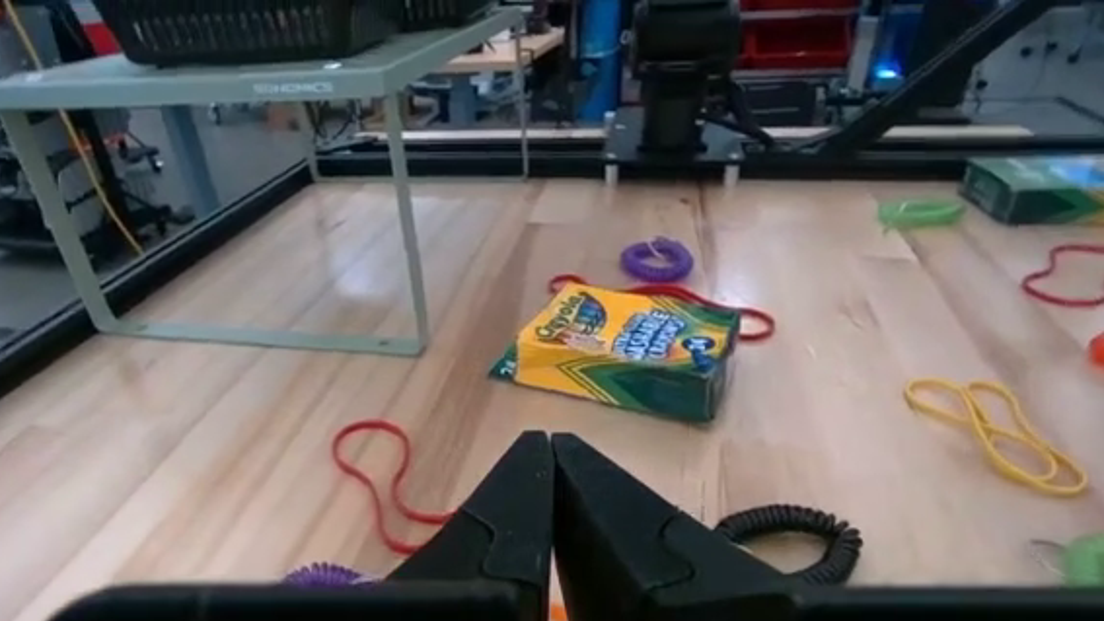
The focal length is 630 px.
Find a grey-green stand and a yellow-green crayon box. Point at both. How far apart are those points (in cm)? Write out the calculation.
Grey-green stand: at (102, 84), depth ≈ 31.1 cm
Yellow-green crayon box: at (620, 349), depth ≈ 30.8 cm
Difference in the image plane ≈ 28.9 cm
Depth difference = 31.1 - 30.8 = 0.3 cm
Distance = √(difference in the image plane² + depth difference²) = √(28.9² + 0.3²) = 28.9 cm
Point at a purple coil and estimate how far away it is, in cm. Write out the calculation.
Pixel: (664, 250)
Opposite edges: (622, 259), (692, 259)
Apparent size = 692 - 622 = 70 px
True size ≈ 4.7 cm
Depth = focal length × true size / apparent size = 630 × 4.7 / 70 = 42.3 cm
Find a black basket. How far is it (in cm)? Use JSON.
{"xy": [174, 32], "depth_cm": 31.7}
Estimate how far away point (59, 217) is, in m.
0.38
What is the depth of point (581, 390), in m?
0.31
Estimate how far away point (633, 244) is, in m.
0.47
